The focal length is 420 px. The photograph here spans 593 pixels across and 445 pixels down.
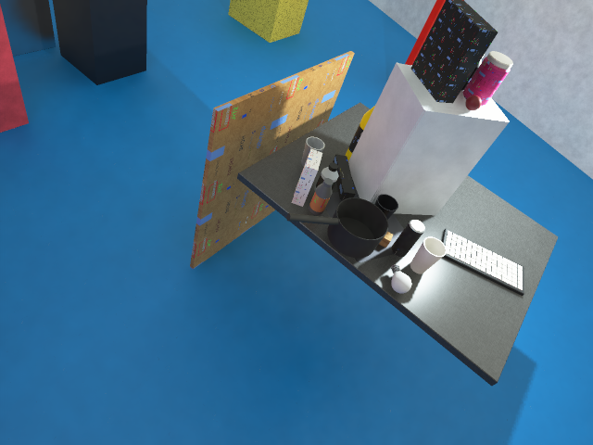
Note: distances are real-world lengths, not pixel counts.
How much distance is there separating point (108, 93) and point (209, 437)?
207.7cm

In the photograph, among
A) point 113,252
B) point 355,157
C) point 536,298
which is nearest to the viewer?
point 355,157

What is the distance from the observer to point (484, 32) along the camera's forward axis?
1.054m

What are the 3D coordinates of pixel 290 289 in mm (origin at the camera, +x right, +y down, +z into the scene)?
(-29, 323, 2032)

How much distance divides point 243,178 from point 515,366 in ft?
5.516

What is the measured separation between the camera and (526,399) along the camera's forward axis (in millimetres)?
1996

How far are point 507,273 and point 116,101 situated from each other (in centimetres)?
232.1

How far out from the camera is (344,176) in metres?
1.489

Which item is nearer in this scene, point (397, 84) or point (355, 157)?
point (397, 84)

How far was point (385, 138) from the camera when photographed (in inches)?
52.61

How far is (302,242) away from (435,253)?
1.007 meters

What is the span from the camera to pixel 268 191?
1.394 metres

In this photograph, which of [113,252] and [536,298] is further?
[536,298]

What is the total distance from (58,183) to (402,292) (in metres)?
1.737

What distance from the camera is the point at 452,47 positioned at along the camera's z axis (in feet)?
3.710

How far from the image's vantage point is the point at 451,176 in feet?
4.558

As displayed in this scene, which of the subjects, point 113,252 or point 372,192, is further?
point 113,252

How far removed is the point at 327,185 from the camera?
4.263 ft

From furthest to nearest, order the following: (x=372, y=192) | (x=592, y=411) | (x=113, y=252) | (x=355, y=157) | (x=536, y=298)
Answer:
(x=536, y=298), (x=592, y=411), (x=113, y=252), (x=355, y=157), (x=372, y=192)

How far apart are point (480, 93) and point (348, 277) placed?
1189 mm

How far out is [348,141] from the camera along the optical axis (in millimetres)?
1701

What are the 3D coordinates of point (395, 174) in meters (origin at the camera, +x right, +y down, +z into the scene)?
(0.311, -0.151, 1.332)

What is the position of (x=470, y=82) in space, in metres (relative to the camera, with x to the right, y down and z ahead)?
(0.511, -0.413, 1.241)
